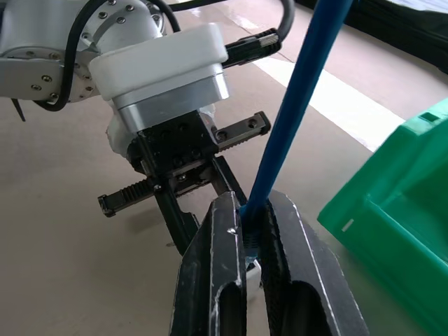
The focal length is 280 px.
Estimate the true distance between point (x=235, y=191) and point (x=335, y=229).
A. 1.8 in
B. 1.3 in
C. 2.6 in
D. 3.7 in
C.
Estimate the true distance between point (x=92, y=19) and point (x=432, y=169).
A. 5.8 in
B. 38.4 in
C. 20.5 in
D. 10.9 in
D.
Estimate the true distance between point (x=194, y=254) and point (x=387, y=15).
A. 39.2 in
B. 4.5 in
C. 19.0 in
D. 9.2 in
C.
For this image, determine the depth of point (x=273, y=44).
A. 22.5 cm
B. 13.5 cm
B.
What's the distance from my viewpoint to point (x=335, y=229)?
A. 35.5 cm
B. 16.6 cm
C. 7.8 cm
B.
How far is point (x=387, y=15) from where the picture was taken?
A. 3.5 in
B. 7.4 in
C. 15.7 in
C.
